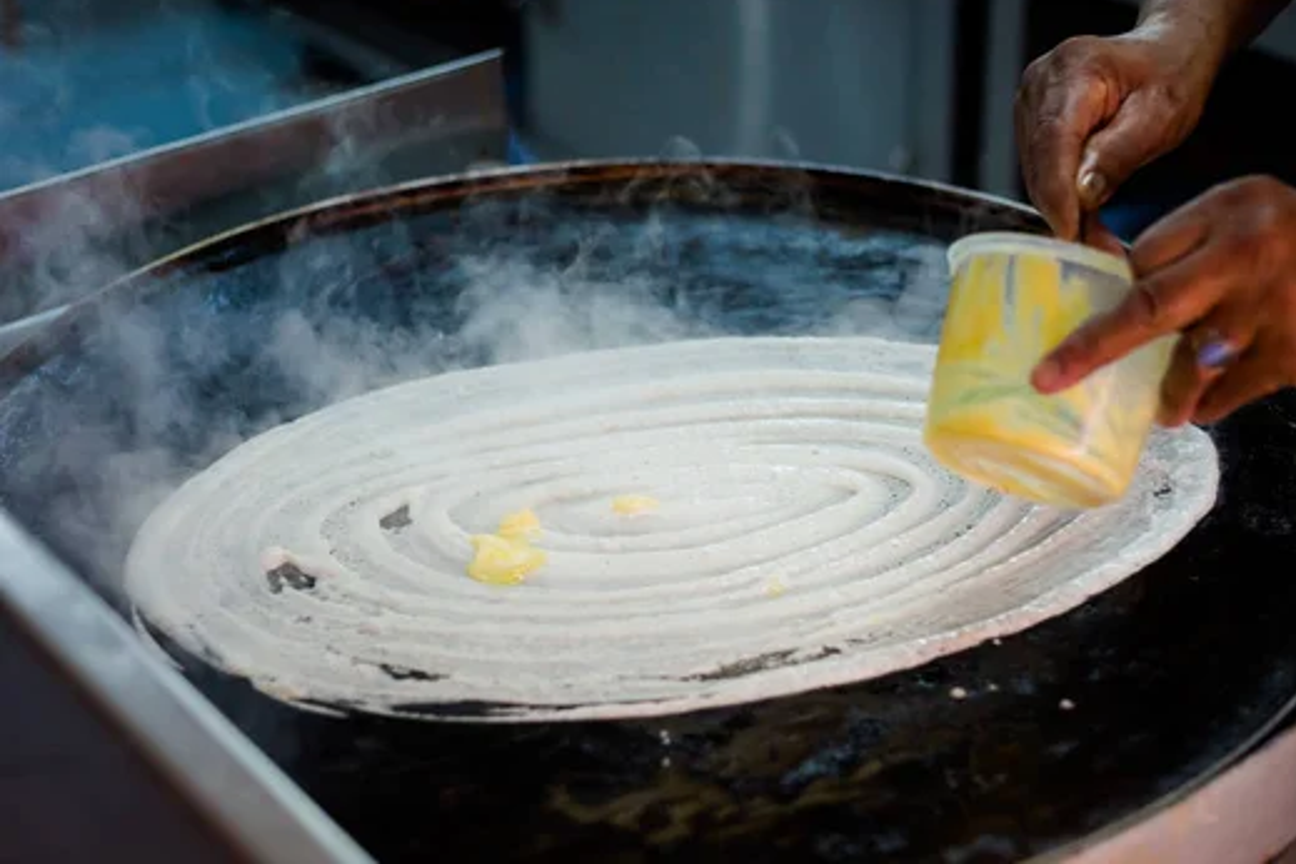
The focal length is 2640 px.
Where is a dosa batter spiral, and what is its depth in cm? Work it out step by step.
Position in the image: (630, 593)
Edge pixels: (128, 563), (1214, 495)
Span in pixels = √((1214 − 128)² + (563 − 495)²) = 1088 px
Physical span ≈ 41.9 cm
Distance from the camera = focal length × physical span ÷ span in pixels = 2640 × 41.9 ÷ 1088 = 101.7 cm
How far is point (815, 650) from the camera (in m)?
0.940
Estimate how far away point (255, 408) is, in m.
1.104
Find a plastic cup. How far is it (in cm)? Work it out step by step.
Position in the image: (1005, 360)
Edge pixels: (1002, 233), (1072, 508)
Span in pixels = √((1072 − 1002)² + (508 − 233)²) = 284 px
Physical span ≈ 9.5 cm
Distance from the camera = focal length × physical span ÷ span in pixels = 2640 × 9.5 ÷ 284 = 88.3 cm
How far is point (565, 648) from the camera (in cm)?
95.0
